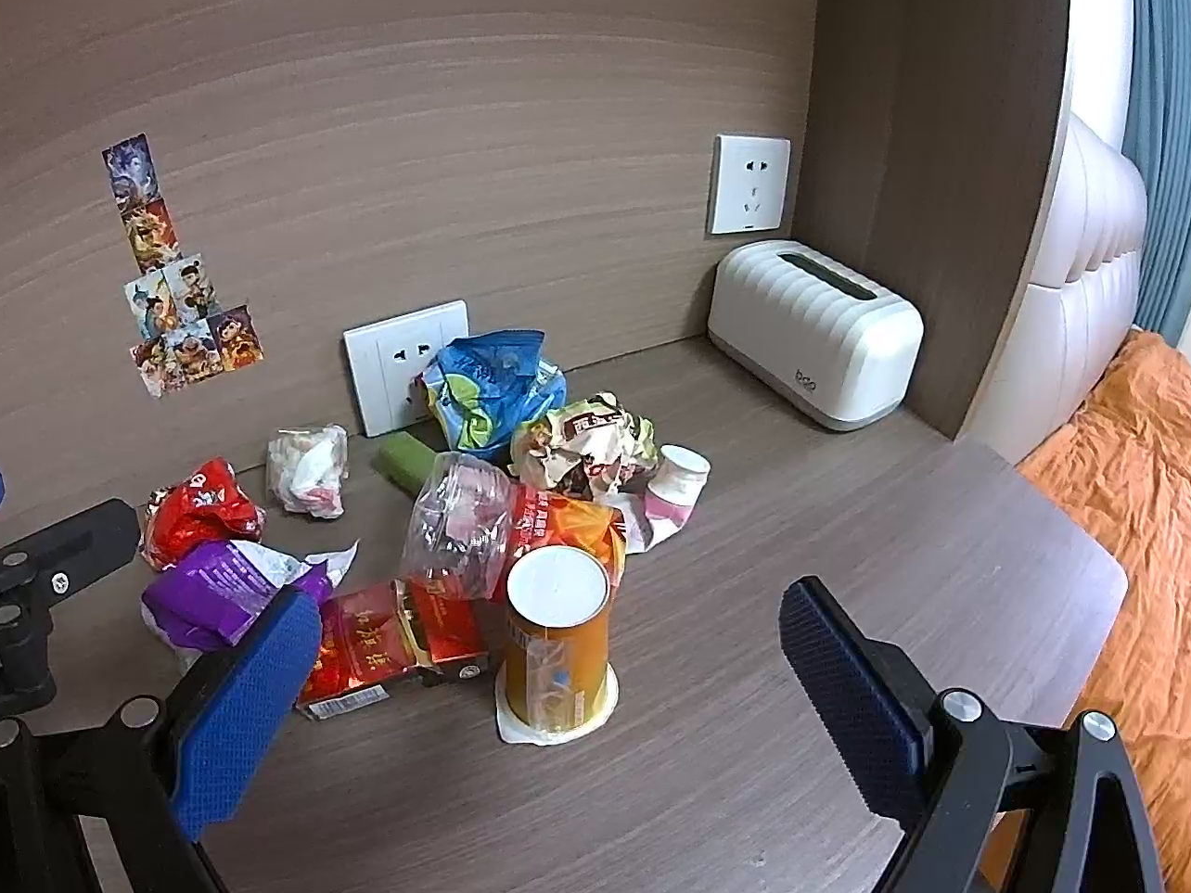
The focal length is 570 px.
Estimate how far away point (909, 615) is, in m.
0.28
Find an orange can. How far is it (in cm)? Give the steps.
Position in the image: (558, 588)
Opposite edges: (510, 638), (608, 638)
Apparent span = 608 - 510 = 98 px
Real span ≈ 3.6 cm
Depth = focal length * real span / apparent span = 570 * 3.6 / 98 = 20.9 cm
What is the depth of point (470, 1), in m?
0.26
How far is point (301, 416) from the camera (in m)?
0.38
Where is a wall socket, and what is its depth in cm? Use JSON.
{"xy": [749, 178], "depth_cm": 42.6}
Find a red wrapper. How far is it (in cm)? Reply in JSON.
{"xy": [203, 509], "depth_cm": 27.3}
